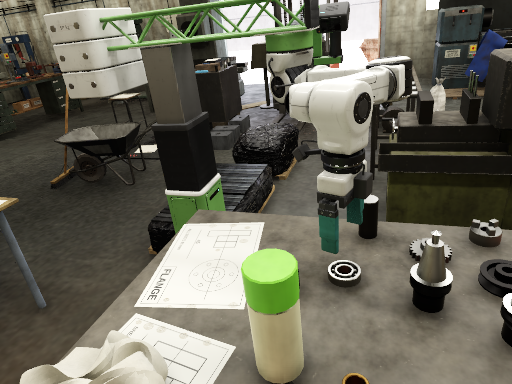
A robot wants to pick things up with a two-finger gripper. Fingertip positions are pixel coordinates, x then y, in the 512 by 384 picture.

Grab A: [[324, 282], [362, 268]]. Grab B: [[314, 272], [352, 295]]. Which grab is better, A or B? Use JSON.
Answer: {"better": "A", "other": "slips"}

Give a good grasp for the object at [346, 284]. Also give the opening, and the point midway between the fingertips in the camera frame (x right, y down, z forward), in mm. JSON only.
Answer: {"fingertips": [[322, 274], [367, 277]], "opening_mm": 82, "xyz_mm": [167, 159, 686]}

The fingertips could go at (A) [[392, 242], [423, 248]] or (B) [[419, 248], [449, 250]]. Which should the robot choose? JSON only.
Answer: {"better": "B", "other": "finger_hits_object"}

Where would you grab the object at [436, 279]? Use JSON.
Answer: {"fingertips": [[417, 246], [451, 252]]}

